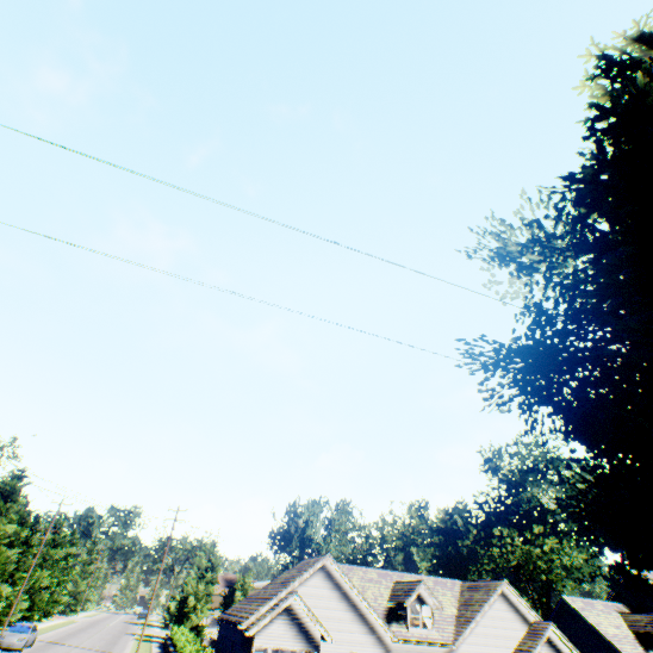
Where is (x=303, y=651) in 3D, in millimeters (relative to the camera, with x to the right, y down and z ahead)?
(-1413, 19560, 22600)

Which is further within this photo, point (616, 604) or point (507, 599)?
point (616, 604)

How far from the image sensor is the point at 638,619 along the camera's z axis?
35.1 meters

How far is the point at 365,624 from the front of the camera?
25.5m

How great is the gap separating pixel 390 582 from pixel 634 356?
34451 mm

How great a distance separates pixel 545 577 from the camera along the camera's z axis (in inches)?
2213

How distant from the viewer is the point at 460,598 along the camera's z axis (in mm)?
31534

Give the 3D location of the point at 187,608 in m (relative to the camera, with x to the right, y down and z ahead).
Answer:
(-16.42, 33.36, 44.29)

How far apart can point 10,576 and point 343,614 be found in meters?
35.5

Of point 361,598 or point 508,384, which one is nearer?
point 508,384

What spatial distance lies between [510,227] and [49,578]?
63657 mm

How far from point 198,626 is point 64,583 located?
22.1m

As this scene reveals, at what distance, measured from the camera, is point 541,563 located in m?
57.3

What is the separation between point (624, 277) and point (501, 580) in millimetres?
31508

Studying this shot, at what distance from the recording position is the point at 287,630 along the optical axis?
22883 mm

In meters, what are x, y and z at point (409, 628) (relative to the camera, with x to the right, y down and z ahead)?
(5.79, 21.24, 26.50)

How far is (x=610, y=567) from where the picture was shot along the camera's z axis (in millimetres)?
6238

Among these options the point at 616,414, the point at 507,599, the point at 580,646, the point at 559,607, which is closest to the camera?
the point at 616,414

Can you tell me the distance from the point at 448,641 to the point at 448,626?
1.63 meters

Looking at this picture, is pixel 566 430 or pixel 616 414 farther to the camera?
pixel 566 430

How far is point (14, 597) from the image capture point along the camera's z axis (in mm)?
41011

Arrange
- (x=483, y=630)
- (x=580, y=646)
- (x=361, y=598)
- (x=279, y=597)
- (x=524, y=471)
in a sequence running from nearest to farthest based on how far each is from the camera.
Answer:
(x=279, y=597) < (x=361, y=598) < (x=483, y=630) < (x=580, y=646) < (x=524, y=471)

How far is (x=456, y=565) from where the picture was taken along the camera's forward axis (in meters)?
66.4
